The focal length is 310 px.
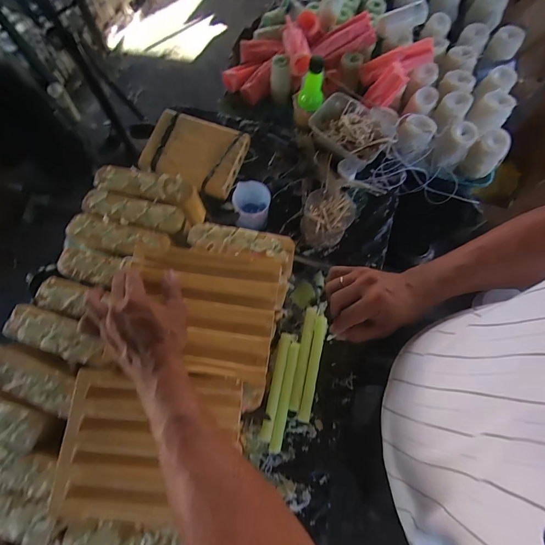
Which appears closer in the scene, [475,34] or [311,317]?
[311,317]

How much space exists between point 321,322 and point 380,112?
491mm

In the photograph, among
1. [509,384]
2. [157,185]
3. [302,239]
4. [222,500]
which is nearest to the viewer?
[509,384]

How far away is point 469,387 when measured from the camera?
10.43 inches

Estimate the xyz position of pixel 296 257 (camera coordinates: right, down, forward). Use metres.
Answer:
(0.051, -0.032, 0.666)

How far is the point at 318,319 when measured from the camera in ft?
2.07

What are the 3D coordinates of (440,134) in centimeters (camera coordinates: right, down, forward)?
(38.9, -32.0, 72.5)

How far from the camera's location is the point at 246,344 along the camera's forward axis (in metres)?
0.42

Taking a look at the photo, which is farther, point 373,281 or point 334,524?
point 334,524

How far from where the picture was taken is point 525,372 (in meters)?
0.23

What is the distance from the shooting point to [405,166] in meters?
0.72

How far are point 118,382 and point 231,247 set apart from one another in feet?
0.78

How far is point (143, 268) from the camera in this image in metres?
0.45

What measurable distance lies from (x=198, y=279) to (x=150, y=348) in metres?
0.12

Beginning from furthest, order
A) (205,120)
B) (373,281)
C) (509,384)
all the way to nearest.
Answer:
1. (205,120)
2. (373,281)
3. (509,384)

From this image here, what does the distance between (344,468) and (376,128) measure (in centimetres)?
68.8

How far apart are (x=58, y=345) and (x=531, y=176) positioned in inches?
60.79

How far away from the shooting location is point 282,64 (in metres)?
0.77

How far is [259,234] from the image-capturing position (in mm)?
484

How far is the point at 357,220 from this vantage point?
0.71m

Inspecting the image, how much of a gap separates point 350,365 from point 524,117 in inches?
45.10

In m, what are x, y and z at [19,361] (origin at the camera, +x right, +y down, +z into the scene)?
(-0.355, 0.125, 0.440)

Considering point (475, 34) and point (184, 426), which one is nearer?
point (184, 426)
